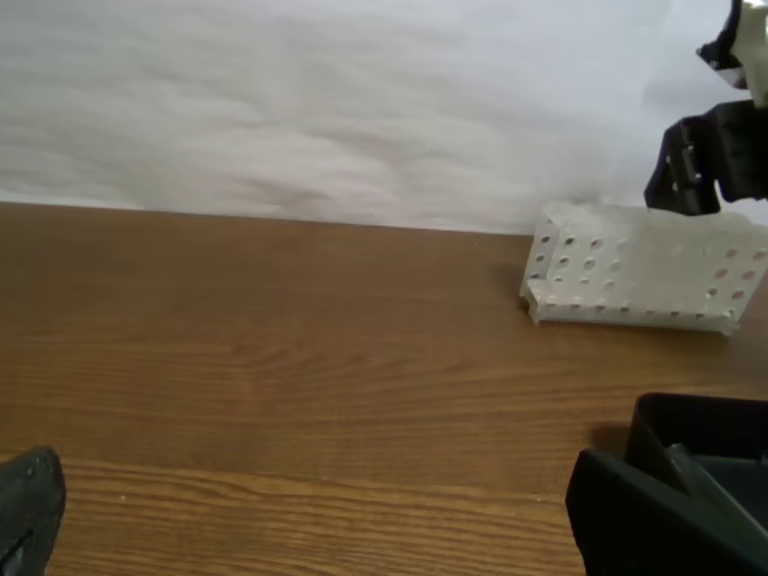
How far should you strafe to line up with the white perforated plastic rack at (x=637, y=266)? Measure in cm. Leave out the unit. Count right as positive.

+25.4

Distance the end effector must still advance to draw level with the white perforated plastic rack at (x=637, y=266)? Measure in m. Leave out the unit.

0.346

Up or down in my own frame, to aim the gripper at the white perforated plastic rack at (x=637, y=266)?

down

